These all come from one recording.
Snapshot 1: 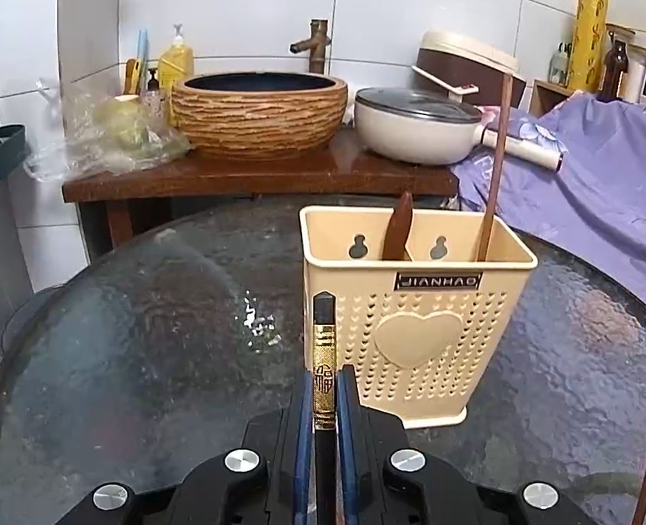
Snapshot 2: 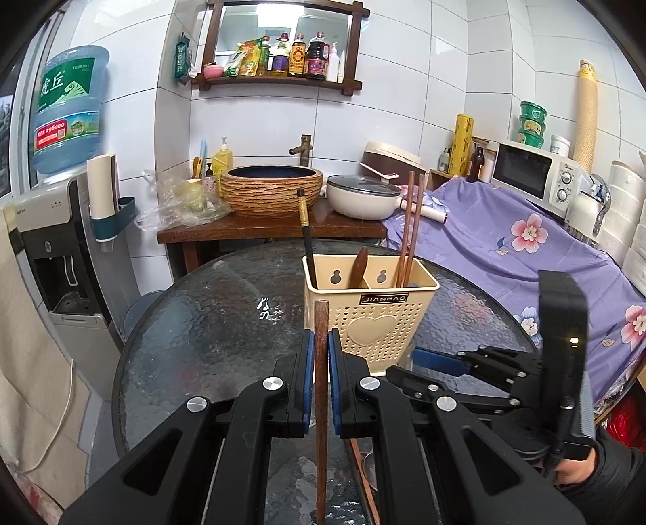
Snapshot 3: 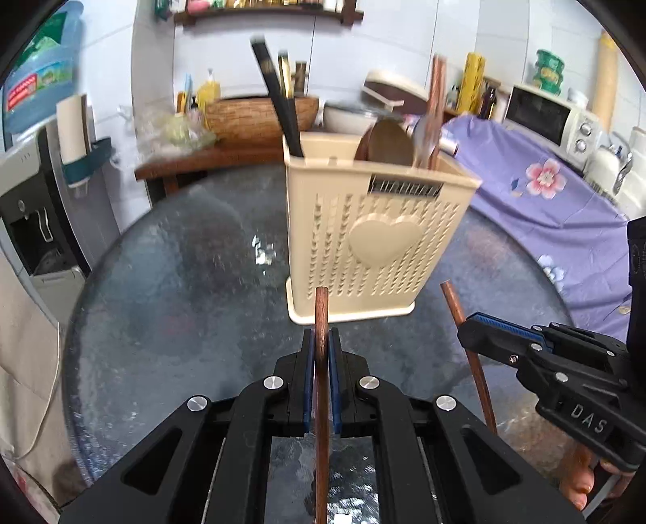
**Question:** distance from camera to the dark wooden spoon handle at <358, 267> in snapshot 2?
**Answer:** around 28.2 cm

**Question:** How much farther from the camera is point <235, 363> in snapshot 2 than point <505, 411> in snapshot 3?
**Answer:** 15.0 cm

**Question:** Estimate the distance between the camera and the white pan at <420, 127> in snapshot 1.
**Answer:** around 79.1 cm

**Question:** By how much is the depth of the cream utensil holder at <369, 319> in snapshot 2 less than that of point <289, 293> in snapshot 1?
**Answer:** 21.5 cm

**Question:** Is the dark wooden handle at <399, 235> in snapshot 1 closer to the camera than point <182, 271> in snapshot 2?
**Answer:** yes

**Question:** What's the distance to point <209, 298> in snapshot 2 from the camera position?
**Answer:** around 43.6 cm

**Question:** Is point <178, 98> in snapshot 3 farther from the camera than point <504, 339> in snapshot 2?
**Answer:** yes

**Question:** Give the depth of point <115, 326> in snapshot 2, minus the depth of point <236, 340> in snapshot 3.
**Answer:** 38.1 cm

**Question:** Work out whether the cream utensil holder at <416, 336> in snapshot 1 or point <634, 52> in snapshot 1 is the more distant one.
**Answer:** point <634, 52> in snapshot 1

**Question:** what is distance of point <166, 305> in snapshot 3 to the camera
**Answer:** around 23.0 cm

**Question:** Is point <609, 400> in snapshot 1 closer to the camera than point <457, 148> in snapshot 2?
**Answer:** yes

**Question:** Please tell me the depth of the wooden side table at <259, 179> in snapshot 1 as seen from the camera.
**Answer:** around 77.3 cm

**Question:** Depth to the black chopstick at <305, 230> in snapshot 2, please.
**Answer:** around 26.4 cm

